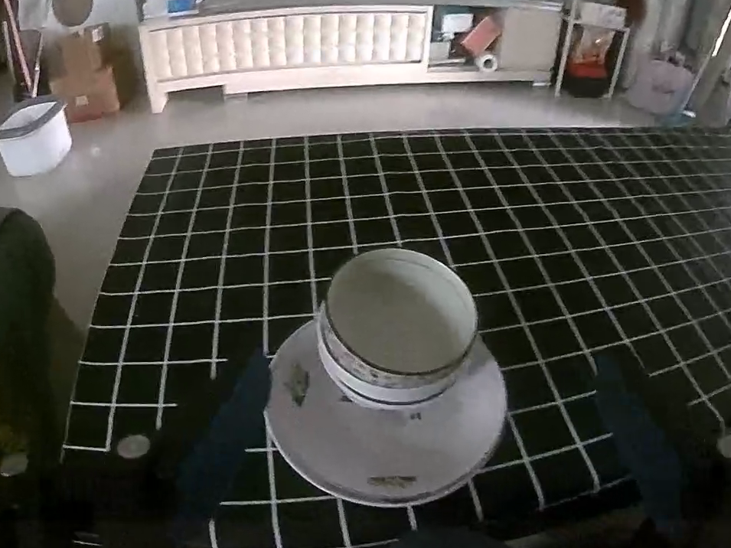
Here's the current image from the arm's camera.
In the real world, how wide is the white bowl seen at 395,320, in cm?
about 8.4 centimetres
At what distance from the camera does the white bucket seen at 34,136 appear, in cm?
about 113.1 centimetres
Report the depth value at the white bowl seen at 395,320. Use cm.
about 25.1 centimetres
